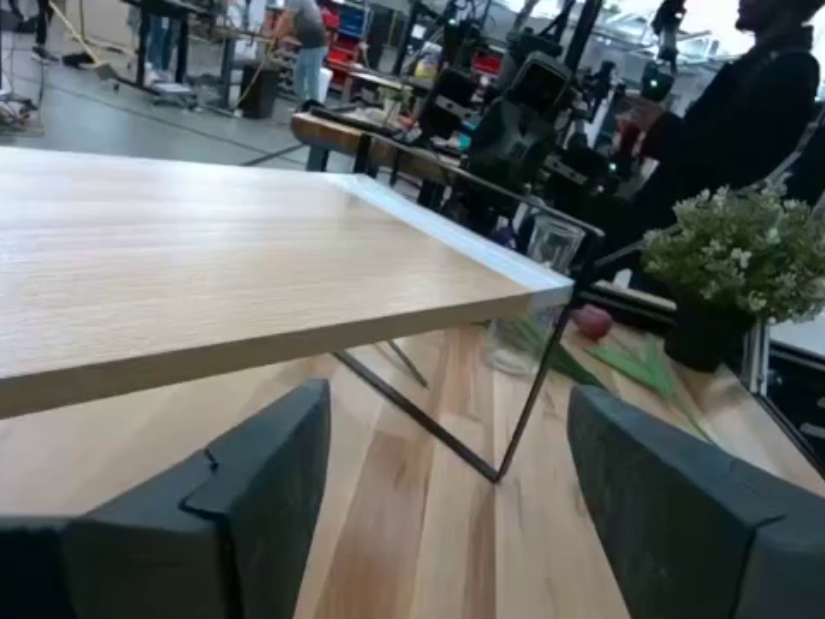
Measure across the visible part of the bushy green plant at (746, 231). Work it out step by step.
Real span ≈ 13.4 cm
Opposite edges: (729, 306), (756, 190)
Span in pixels = sqrt((756 - 729)^2 + (306 - 190)^2) = 119 px
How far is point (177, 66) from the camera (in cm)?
492.4
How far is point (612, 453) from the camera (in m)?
0.087
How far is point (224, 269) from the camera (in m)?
0.210
